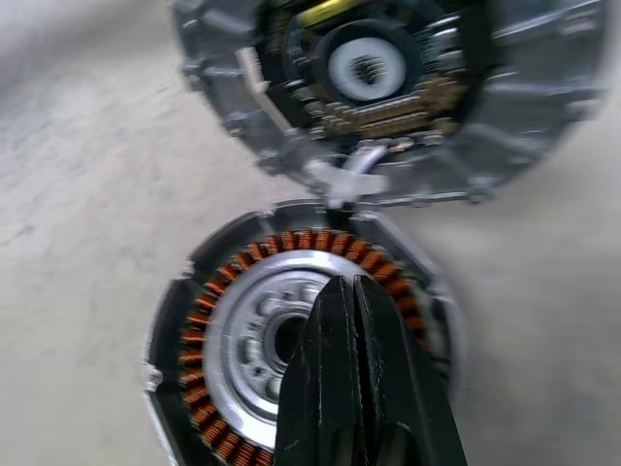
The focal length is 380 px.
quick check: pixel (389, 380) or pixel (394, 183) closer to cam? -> pixel (389, 380)
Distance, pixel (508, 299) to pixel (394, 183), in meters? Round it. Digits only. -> 0.05
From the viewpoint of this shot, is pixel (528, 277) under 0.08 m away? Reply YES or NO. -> NO
